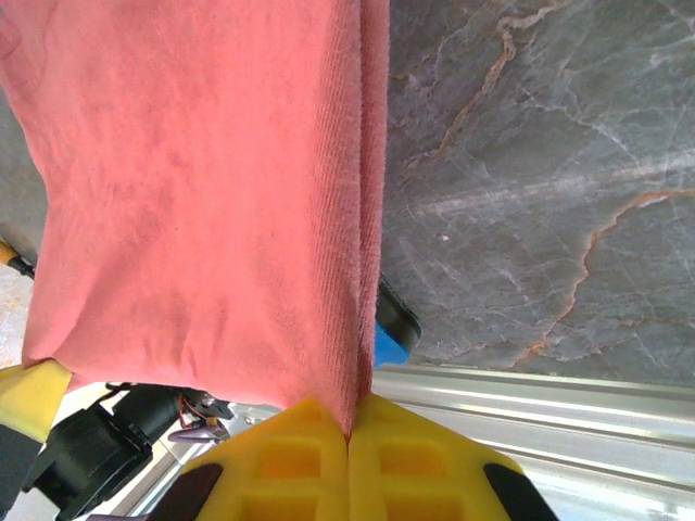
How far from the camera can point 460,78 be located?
13.8cm

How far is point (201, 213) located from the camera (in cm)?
19.4

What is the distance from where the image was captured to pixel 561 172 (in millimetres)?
138

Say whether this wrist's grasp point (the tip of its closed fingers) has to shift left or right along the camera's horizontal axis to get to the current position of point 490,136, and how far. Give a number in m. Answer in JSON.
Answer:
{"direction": "right", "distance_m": 0.047}

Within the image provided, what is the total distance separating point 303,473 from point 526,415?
17.5 cm

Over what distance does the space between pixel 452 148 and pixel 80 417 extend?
45.4cm

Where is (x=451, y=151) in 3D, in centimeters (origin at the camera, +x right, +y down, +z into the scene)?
(3.6, -3.8, 15.4)

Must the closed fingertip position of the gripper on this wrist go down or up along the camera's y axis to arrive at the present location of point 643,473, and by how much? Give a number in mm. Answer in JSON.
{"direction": "down", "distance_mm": 65}

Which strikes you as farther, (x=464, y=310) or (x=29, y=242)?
(x=29, y=242)

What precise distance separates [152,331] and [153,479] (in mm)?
632

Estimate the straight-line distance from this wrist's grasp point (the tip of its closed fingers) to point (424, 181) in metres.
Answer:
0.10

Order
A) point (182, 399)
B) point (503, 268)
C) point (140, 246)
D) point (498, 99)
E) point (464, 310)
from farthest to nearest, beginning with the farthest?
1. point (182, 399)
2. point (140, 246)
3. point (464, 310)
4. point (503, 268)
5. point (498, 99)

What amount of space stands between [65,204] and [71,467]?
0.951 feet

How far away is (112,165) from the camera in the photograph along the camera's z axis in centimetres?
21.8

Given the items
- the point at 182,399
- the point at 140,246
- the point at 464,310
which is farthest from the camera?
the point at 182,399

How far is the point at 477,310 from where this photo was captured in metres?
0.19

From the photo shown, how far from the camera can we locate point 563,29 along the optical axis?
116mm

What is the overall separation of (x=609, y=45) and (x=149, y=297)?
0.21 m

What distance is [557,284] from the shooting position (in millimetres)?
162

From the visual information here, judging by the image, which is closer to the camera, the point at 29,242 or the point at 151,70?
the point at 151,70

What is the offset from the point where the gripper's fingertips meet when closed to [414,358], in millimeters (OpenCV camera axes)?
(34, 21, 142)

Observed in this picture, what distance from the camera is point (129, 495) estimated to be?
26.39 inches

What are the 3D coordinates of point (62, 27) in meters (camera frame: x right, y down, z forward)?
(-0.145, -0.115, 0.210)

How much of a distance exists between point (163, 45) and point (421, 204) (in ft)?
0.43

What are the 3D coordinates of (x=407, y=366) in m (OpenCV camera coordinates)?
(0.032, 0.062, 0.242)

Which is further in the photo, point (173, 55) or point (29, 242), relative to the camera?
point (29, 242)

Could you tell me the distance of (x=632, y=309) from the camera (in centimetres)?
15.2
